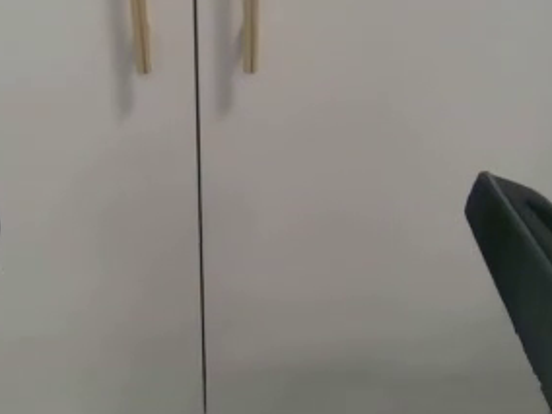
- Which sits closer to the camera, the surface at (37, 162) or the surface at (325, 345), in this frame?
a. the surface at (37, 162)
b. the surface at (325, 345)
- a
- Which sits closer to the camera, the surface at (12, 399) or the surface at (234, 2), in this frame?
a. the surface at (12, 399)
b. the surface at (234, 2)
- b
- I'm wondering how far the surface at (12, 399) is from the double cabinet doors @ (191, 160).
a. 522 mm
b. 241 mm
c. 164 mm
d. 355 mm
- d
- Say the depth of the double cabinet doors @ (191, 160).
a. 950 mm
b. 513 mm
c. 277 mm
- b
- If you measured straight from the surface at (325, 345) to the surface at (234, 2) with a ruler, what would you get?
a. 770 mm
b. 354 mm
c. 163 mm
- b
